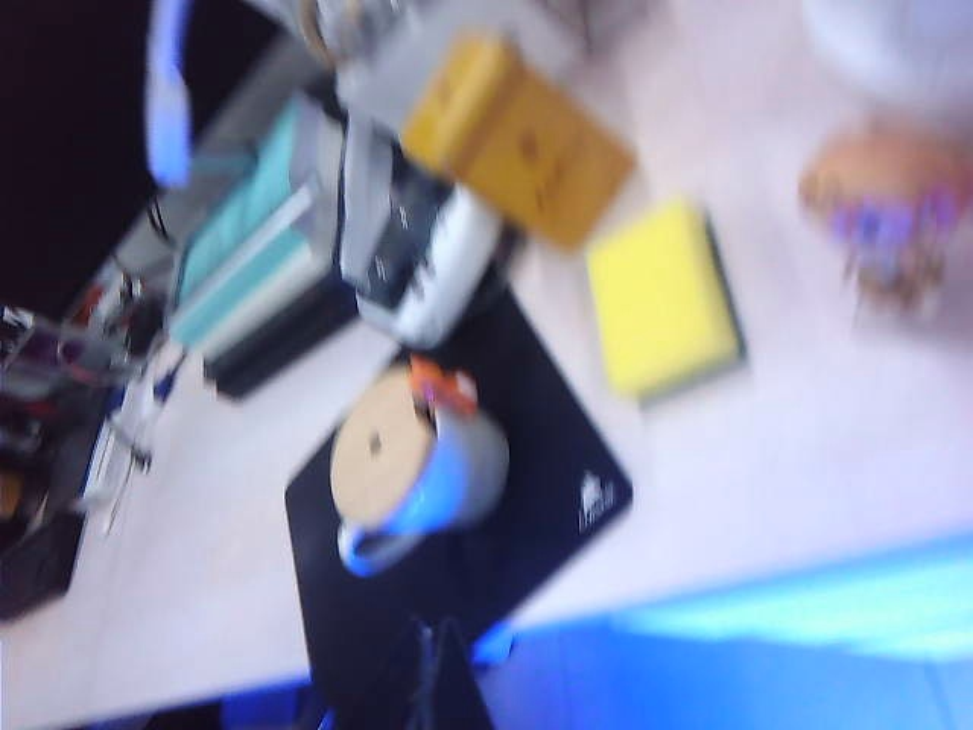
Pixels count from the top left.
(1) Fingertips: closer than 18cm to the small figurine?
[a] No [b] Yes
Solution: a
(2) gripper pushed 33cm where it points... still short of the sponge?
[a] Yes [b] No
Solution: b
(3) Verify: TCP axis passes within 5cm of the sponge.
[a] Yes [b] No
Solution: b
